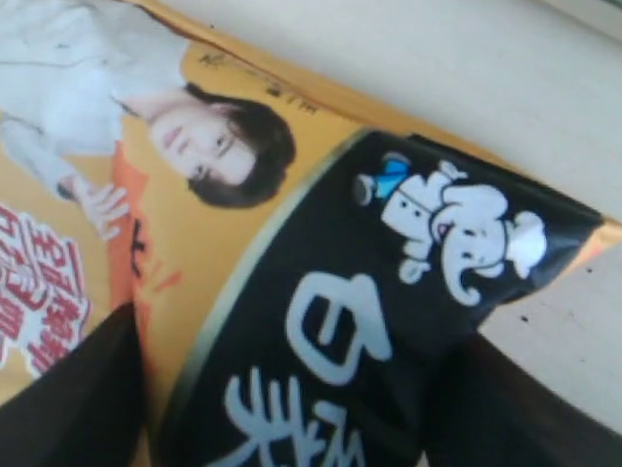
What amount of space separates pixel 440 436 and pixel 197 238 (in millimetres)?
55

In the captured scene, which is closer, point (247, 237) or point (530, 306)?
point (247, 237)

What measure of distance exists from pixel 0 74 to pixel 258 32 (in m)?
0.06

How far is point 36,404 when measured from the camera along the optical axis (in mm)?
79

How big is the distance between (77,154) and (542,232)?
80 mm

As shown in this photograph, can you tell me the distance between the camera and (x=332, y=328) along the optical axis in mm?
92

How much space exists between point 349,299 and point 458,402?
0.03 m

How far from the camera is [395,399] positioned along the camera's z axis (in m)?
0.09

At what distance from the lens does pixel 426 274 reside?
90 mm

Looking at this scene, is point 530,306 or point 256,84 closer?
point 256,84

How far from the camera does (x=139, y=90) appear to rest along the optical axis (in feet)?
0.33

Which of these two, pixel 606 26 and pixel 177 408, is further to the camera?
pixel 606 26

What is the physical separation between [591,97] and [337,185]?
0.203 ft

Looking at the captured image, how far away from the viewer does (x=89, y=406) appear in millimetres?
87

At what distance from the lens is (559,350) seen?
0.12 m

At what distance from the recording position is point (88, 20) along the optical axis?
107mm

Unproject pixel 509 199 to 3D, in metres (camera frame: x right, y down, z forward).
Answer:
(0.030, -0.005, 0.088)

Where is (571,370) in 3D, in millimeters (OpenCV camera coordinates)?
(53, 28, 123)

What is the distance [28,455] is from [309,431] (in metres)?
0.04

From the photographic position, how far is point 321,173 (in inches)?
3.66

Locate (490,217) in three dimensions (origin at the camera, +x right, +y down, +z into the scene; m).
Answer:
(0.027, -0.002, 0.088)
